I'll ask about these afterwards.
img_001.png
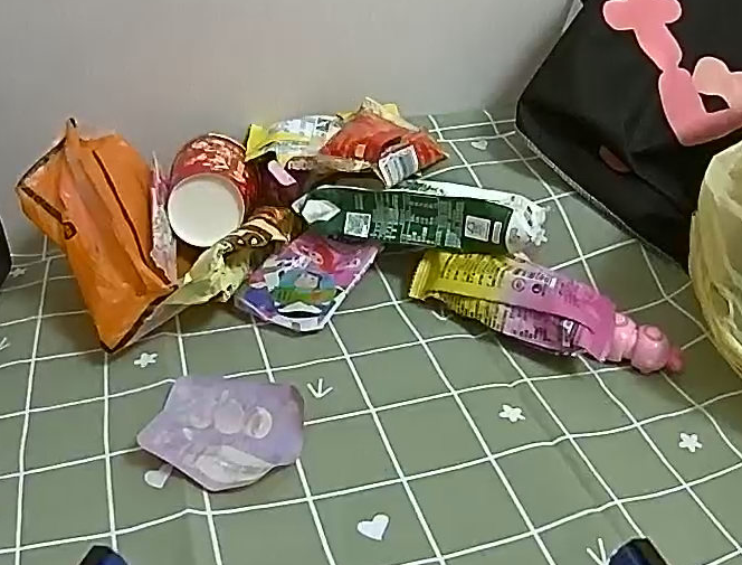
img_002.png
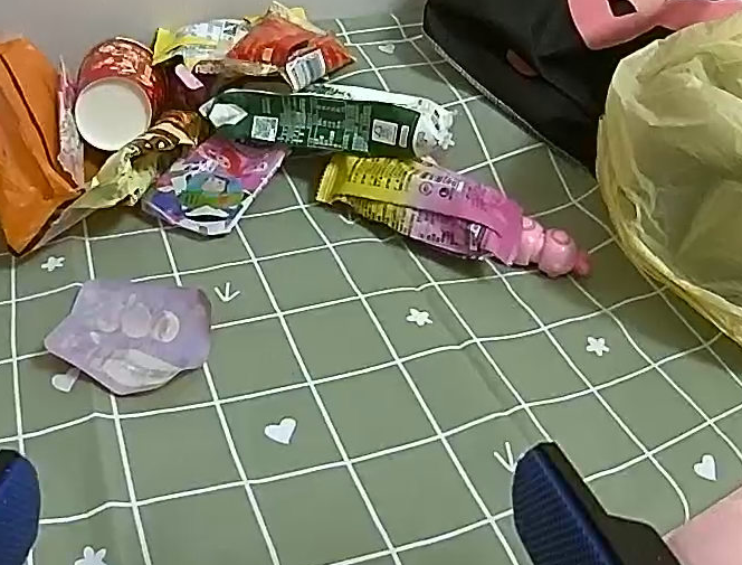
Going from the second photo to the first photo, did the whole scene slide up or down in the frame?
down
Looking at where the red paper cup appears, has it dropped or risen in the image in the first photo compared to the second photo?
dropped
